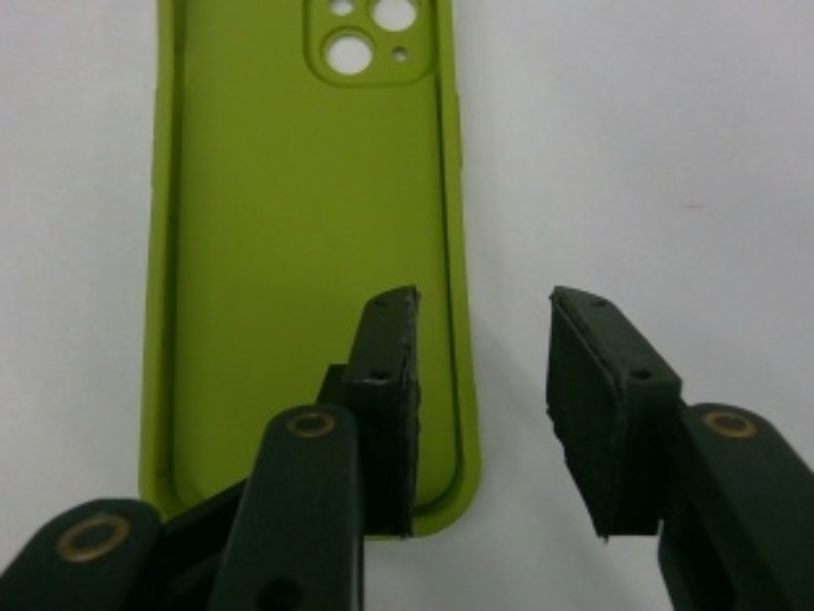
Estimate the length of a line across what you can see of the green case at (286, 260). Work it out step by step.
True size: about 7.8 cm
Opposite edges: (152, 260), (464, 260)
Size in the image = 464 - 152 = 312 px
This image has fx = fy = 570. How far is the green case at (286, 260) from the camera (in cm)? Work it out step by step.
Distance from the camera = focal length * true size / size in the image = 570 * 7.8 / 312 = 14.2 cm
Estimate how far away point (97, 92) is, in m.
0.154
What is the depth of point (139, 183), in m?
0.151
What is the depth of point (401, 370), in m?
0.080
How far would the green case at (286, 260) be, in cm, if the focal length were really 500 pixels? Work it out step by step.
Distance from the camera = focal length * true size / size in the image = 500 * 7.8 / 312 = 12.5 cm
